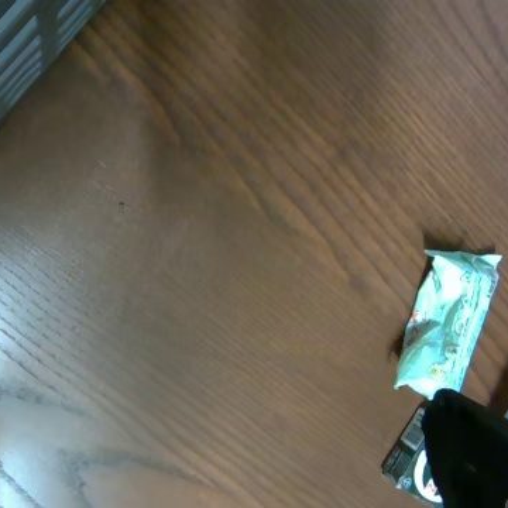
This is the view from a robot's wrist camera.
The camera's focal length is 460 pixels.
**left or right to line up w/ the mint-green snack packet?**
right

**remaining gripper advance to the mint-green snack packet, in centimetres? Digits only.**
21.7

